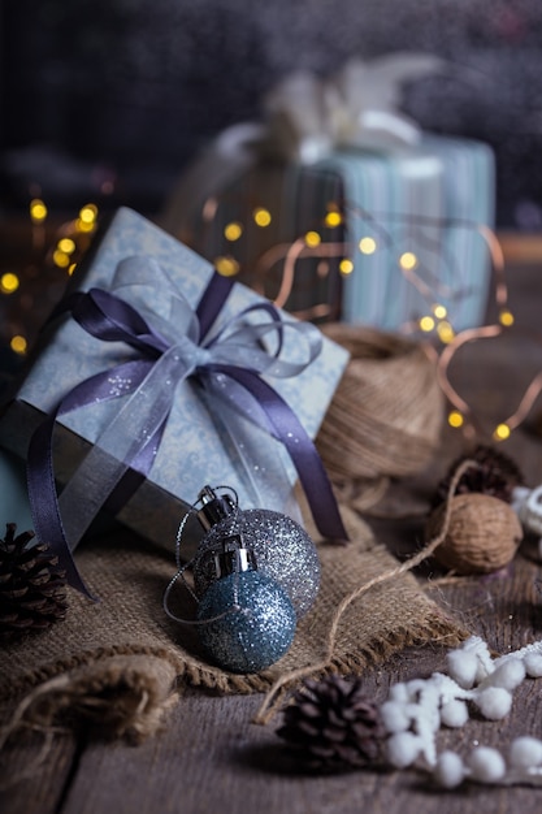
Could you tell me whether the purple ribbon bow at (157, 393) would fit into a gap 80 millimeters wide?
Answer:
No
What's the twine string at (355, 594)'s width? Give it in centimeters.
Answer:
0.3 centimeters
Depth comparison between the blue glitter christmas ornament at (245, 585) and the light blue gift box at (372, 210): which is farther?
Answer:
The light blue gift box
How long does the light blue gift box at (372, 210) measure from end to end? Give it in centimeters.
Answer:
21.7 centimeters
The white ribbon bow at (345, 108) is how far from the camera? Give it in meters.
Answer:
1.086 meters
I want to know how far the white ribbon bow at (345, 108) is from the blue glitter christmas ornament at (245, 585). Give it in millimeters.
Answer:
552 millimeters
